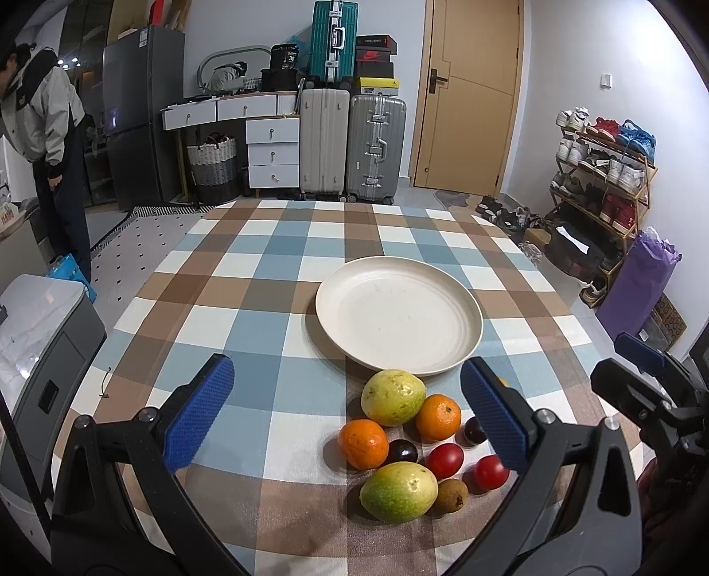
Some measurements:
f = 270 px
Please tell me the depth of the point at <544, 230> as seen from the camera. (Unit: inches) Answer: 52.5 in
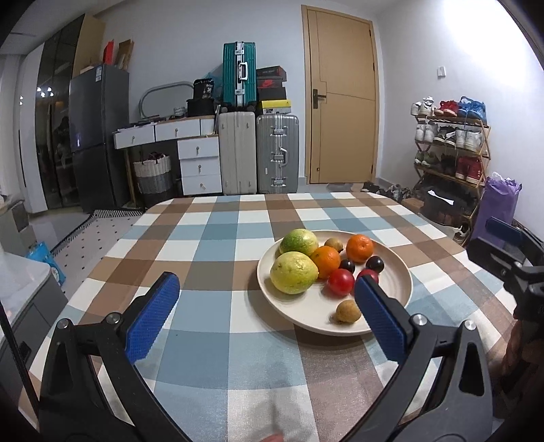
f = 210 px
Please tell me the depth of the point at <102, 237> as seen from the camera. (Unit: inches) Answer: 46.8 in
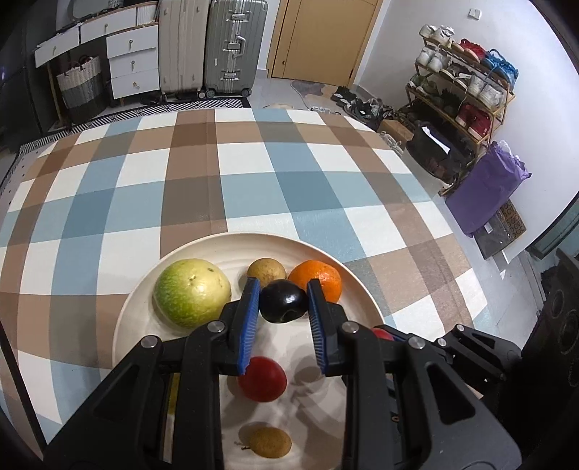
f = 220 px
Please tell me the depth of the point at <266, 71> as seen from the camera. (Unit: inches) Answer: 65.2 in
